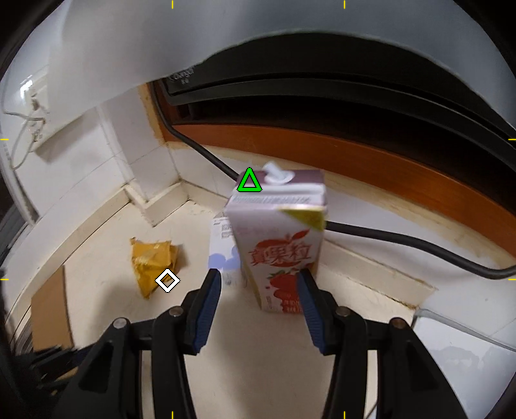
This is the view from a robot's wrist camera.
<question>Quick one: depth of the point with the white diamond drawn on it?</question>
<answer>23.3 centimeters</answer>
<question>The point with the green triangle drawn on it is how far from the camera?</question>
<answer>11.4 centimeters</answer>
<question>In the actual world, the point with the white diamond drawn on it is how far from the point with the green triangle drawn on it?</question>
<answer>19.3 centimeters</answer>
